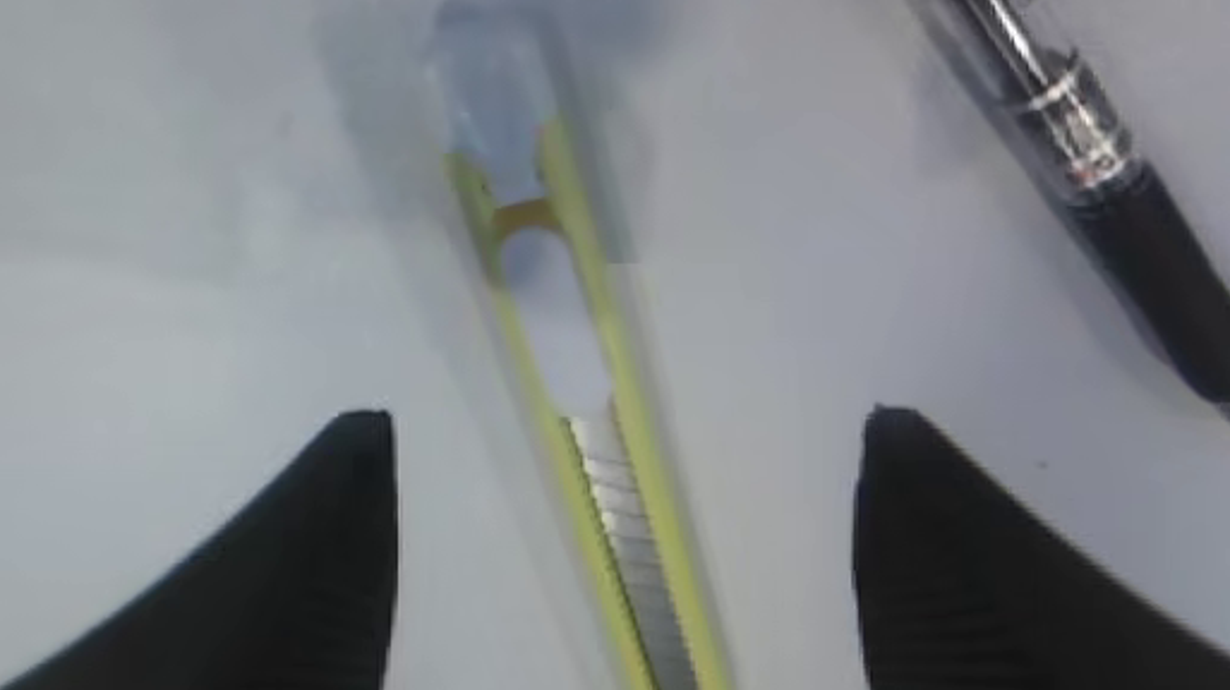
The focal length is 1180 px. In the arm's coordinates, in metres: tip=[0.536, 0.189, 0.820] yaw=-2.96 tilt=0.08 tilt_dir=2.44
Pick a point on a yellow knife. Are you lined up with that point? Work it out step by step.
Yellow knife: pixel (581, 442)
Where the gripper would land: (611, 303)
Error right in the image ≈ -0.003 m
Error up in the image ≈ -0.024 m
Image right, in the arm's axes = (cos(yaw), sin(yaw)) = (cos(-2.96), sin(-2.96)) = (-0.984, -0.181)
Image up, in the arm's axes = (-sin(yaw), cos(yaw)) = (0.181, -0.984)
Move = error right × image right + error up × image up = -0.003 × (-0.984, -0.181) + (-0.024) × (0.181, -0.984) = (-0.001, 0.024) m
New position = tip + move = (0.536, 0.189) + (-0.001, 0.024) = (0.535, 0.213) m
Length of the move = √((-0.001)² + 0.024²) = 0.024 m
Lined up (within 0.02 m)? 0.024 ≥ 0.02, so no
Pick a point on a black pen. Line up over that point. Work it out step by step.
Black pen: pixel (993, 34)
Where the gripper would land: (611, 303)
Error right in the image ≈ 0.046 m
Error up in the image ≈ 0.036 m
Image right, in the arm's axes = (cos(yaw), sin(yaw)) = (cos(-2.96), sin(-2.96)) = (-0.984, -0.181)
Image up, in the arm's axes = (-sin(yaw), cos(yaw)) = (0.181, -0.984)
Move = error right × image right + error up × image up = 0.046 × (-0.984, -0.181) + 0.036 × (0.181, -0.984) = (-0.039, -0.044) m
New position = tip + move = (0.536, 0.189) + (-0.039, -0.044) = (0.497, 0.145) m
Length of the move = √((-0.039)² + (-0.044)²) = 0.059 m
Lined up already (within 0.02 m)? 0.059 ≥ 0.02, so no
